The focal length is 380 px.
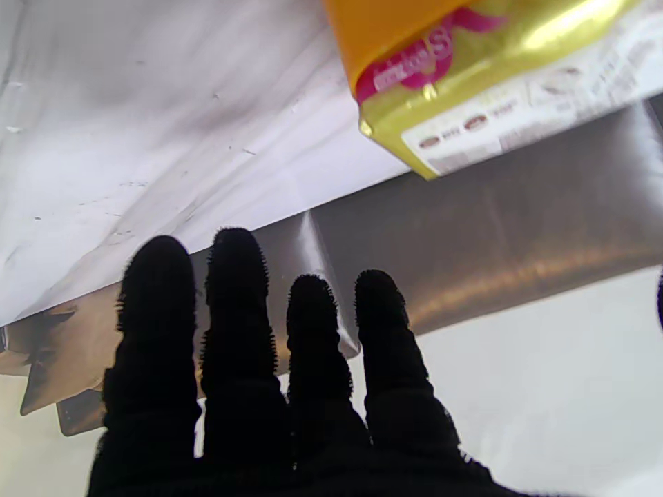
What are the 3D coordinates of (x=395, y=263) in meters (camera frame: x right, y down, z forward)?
(0.073, 0.017, 0.434)

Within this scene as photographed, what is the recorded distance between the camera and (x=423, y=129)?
5.14 inches

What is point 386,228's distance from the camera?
443 mm

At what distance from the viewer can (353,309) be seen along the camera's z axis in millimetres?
432

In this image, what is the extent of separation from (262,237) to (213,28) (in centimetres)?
32.5

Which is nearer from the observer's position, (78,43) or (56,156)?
(78,43)

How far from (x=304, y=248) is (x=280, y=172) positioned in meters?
0.150

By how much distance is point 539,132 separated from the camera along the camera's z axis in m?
0.151

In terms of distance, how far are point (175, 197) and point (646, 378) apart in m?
0.476

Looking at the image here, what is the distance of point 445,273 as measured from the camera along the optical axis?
0.423m

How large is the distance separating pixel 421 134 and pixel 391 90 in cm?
2.2

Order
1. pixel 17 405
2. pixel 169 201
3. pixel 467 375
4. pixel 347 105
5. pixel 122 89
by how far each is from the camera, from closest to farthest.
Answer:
pixel 122 89
pixel 347 105
pixel 169 201
pixel 467 375
pixel 17 405

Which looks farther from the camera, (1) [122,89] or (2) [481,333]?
(2) [481,333]

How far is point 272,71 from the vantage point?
0.192m

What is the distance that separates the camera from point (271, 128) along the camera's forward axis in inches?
9.66

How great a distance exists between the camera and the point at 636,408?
374mm

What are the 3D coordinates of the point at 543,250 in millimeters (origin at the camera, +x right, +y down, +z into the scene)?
(228, 3, 411)

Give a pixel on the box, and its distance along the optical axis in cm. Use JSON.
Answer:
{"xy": [380, 27], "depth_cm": 11.4}
